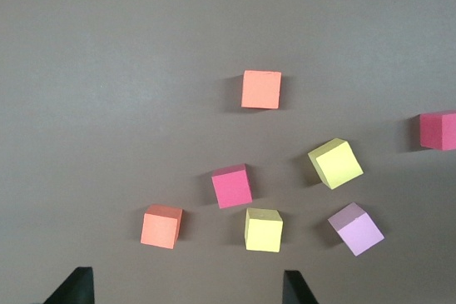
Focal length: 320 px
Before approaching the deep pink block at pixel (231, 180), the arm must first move 0.049 metres to the right and 0.001 metres up.
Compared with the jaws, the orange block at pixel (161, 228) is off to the left.
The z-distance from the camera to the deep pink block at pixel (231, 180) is 0.563 metres.
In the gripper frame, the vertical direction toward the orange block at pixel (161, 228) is down.
